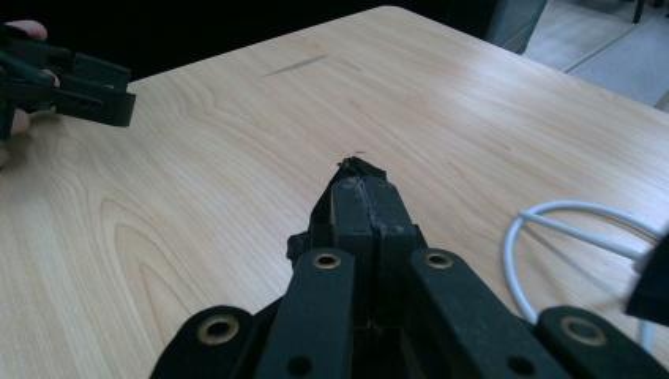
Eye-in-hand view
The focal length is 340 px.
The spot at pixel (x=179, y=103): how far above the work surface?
It's 0.0 cm up.
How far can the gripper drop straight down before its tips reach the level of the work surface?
I'd estimate 9.8 cm.
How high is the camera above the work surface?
It's 18.4 cm up.
